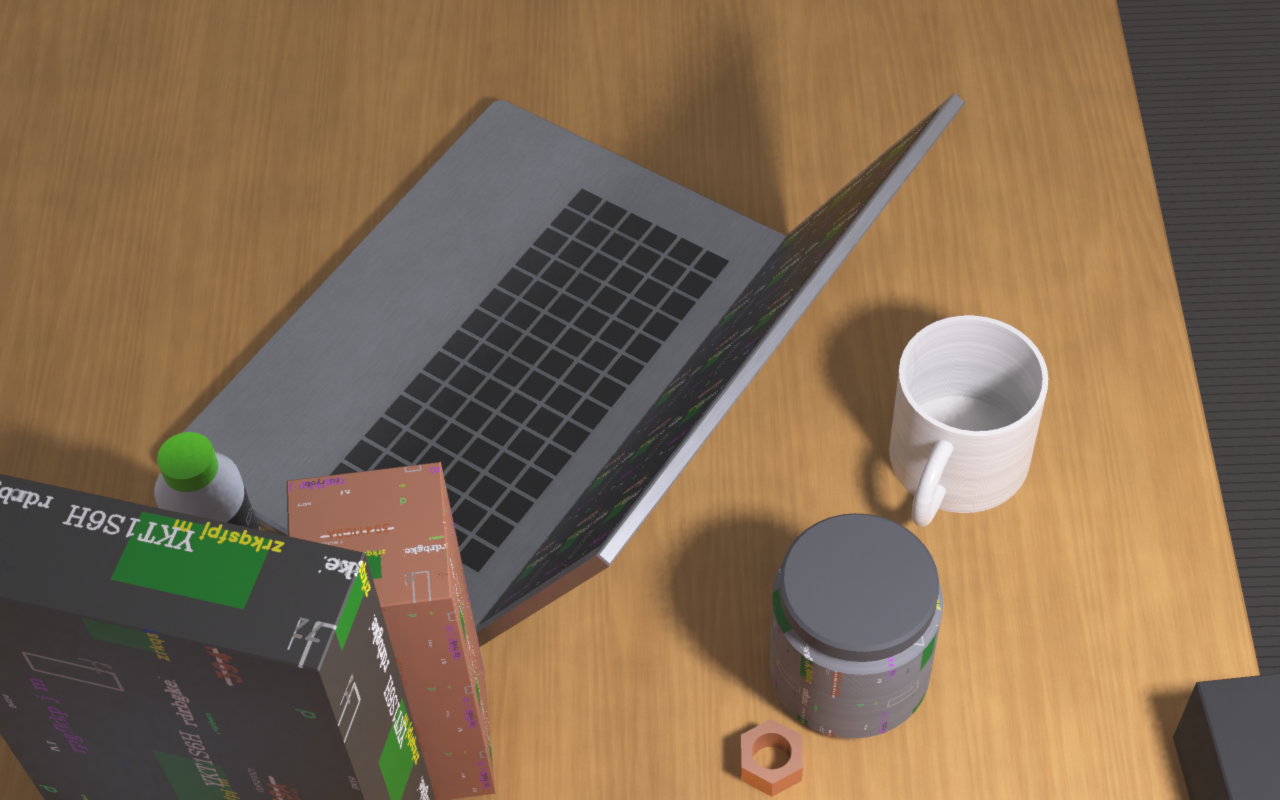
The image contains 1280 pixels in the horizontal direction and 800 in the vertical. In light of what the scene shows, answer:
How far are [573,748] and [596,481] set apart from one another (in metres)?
0.151

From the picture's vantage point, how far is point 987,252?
126.3cm

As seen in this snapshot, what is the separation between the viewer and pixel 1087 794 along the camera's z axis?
1055 millimetres

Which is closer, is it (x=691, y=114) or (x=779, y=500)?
(x=779, y=500)

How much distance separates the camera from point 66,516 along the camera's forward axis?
82.9cm

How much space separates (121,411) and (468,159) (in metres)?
0.274

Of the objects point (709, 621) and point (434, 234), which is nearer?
point (709, 621)

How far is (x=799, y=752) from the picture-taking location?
105.6cm

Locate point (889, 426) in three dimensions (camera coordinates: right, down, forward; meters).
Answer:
(0.147, 0.016, 1.191)

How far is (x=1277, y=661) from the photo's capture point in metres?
2.111

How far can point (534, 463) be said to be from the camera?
1.169 meters

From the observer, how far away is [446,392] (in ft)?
3.936

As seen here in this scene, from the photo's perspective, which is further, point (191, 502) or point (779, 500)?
point (779, 500)

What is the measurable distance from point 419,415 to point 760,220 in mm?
258

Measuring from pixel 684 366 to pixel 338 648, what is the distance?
16.96 inches

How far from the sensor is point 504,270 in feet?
4.109

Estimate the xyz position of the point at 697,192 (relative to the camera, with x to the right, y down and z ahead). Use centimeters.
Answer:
(3.7, -13.4, 129.9)
